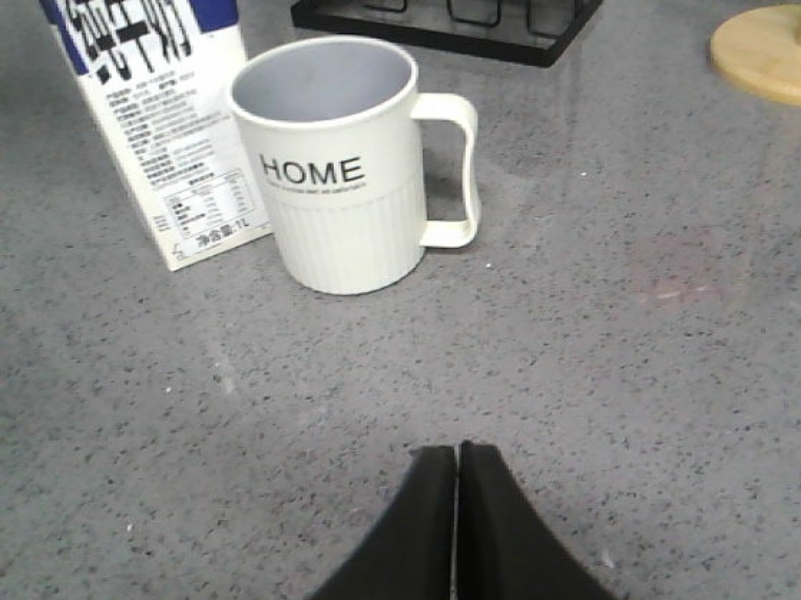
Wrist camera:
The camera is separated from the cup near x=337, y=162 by 30 cm.
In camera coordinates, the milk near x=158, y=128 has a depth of 33 cm.
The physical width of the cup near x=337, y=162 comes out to 10 cm.
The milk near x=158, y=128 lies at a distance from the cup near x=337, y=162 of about 10 cm.
